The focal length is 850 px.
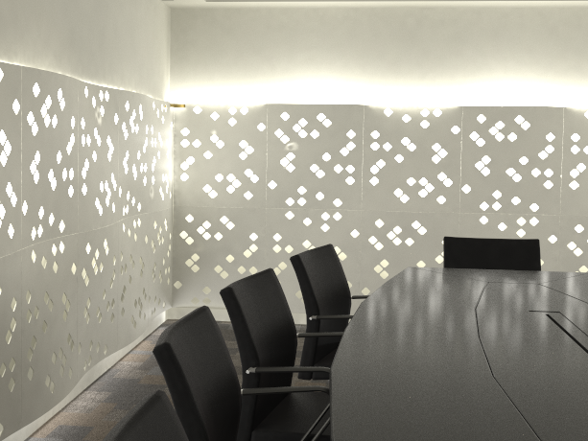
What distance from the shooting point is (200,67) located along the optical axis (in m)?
5.43

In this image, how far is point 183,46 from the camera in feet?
17.8

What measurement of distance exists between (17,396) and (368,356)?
5.22 feet

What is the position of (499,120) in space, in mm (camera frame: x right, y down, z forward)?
(1235, -605, 5147)

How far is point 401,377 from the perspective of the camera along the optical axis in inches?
71.3

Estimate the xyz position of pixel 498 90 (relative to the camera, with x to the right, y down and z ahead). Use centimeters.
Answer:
(126, -81, 529)

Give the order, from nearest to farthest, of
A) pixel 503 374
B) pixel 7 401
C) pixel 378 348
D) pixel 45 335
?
pixel 503 374
pixel 378 348
pixel 7 401
pixel 45 335

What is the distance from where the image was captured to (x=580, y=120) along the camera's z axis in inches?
202

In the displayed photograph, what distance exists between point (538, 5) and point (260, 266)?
2.33 m

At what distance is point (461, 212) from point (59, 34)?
9.01ft

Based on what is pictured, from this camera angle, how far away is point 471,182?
521 centimetres

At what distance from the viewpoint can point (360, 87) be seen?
5.36 meters

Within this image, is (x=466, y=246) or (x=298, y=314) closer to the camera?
(x=466, y=246)

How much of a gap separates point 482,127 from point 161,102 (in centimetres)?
195

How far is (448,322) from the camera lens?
239 centimetres

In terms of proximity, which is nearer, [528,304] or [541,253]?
[528,304]

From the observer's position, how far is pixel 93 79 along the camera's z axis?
393 centimetres

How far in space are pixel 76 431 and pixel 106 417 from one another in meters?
0.21

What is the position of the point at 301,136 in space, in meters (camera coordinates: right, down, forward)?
(0.05, -0.54, 5.41)

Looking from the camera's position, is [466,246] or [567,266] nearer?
[466,246]

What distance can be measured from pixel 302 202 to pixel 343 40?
1057mm

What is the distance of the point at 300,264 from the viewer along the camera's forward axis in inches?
119

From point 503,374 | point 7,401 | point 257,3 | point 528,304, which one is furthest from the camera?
point 257,3
